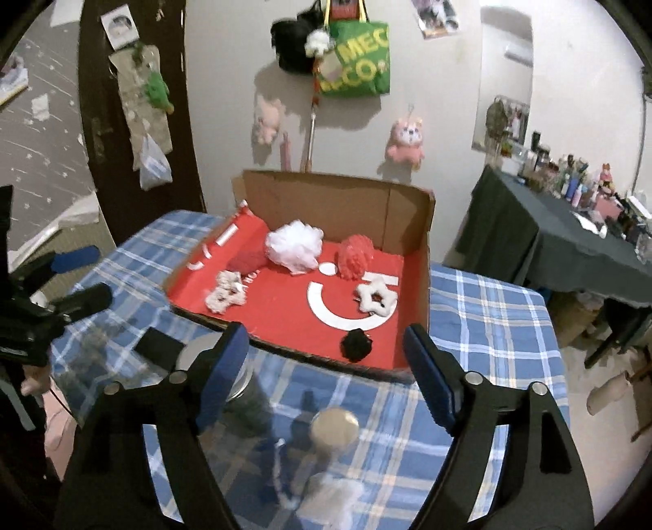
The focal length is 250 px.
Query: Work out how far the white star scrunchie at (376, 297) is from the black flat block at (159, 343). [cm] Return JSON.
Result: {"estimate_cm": 30.6}
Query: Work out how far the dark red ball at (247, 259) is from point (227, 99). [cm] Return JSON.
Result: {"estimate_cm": 137.1}
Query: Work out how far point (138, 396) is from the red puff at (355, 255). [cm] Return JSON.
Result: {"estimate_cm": 35.7}
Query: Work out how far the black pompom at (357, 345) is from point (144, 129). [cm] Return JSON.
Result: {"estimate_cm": 153.1}
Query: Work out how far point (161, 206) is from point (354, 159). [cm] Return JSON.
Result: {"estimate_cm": 123.8}
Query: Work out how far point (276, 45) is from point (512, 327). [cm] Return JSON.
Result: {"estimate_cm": 129.6}
